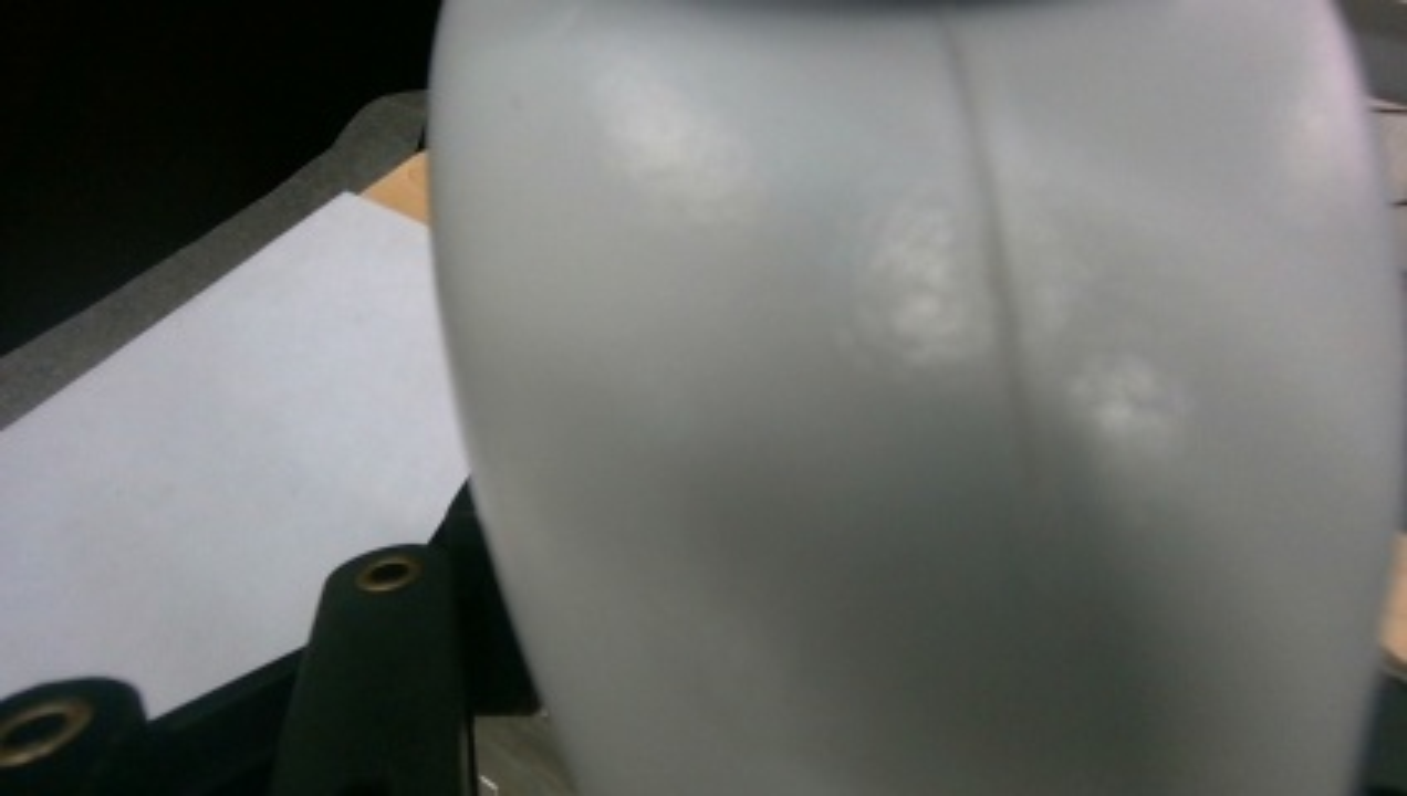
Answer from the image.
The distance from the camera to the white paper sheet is 28.9 cm.
